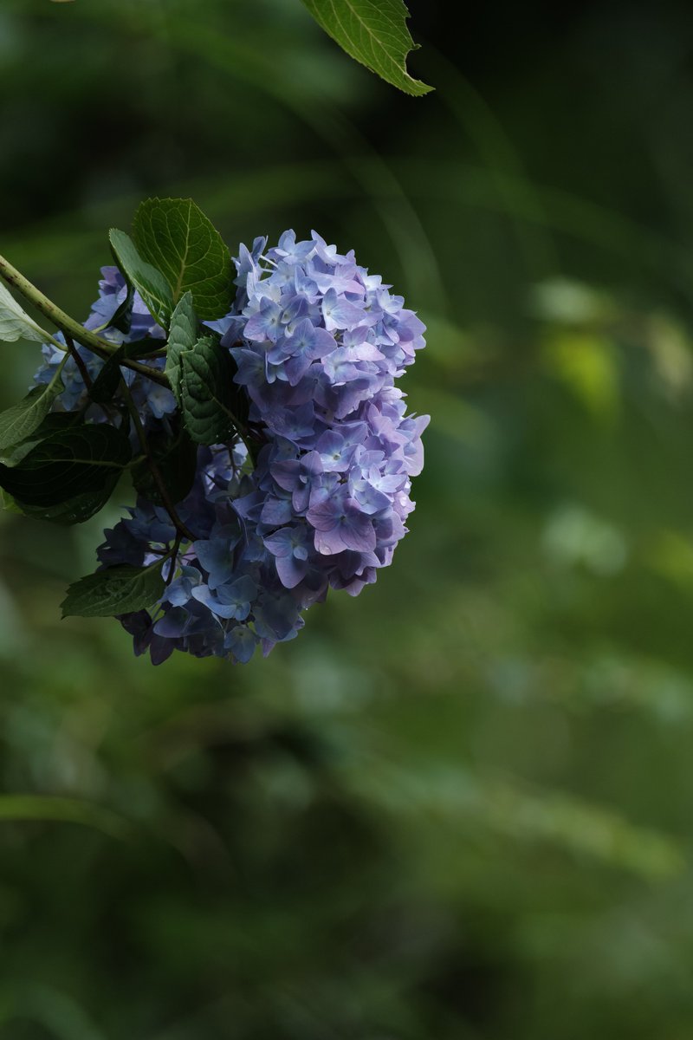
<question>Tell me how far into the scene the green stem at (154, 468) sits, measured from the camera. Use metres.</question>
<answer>0.683 metres</answer>
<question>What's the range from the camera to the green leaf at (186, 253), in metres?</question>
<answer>0.685 metres</answer>
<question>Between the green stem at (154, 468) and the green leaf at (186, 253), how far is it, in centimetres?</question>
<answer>9.2 centimetres</answer>
